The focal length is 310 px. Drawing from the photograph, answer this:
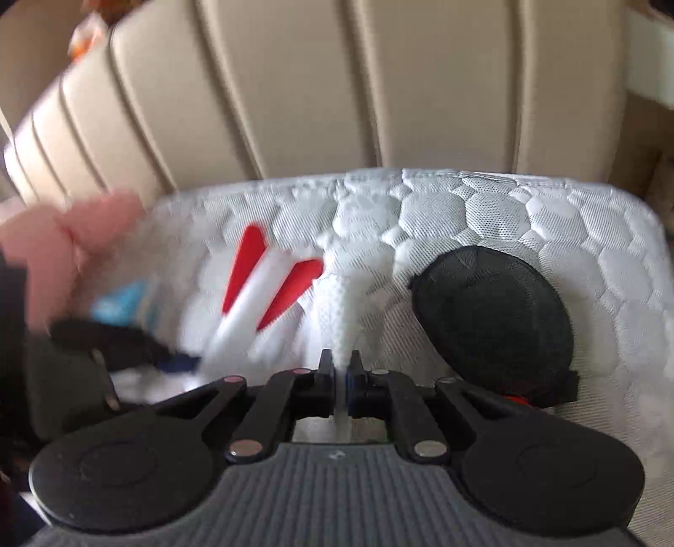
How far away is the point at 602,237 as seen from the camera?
255 millimetres

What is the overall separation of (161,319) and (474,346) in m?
0.289

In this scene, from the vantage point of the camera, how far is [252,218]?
0.353 meters

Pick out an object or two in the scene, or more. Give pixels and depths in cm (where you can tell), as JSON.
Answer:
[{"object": "white foam block", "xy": [343, 303]}, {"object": "black oval pouch", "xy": [497, 319], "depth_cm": 20.2}, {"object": "rocket", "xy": [261, 290]}, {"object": "pink sleeve", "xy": [63, 244]}, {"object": "beige padded headboard", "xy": [337, 84], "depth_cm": 31.7}]

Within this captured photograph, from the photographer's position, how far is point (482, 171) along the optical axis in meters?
0.364

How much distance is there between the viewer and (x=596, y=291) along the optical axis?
8.69 inches

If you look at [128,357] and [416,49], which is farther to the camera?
[416,49]

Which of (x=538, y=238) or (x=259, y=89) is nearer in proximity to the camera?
(x=538, y=238)

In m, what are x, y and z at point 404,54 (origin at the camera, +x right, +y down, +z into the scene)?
(0.067, -0.258, 0.273)

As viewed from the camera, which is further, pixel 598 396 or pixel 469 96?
pixel 469 96

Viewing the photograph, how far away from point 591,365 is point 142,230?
1.833 feet

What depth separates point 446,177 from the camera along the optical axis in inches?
13.56

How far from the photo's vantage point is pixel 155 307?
29.4 centimetres

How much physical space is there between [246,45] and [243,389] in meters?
0.395

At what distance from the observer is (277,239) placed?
1.062 ft

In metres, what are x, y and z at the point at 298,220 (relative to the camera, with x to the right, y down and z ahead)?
(-0.049, -0.074, 0.336)

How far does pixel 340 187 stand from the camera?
360 mm

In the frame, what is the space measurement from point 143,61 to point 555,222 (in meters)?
0.588
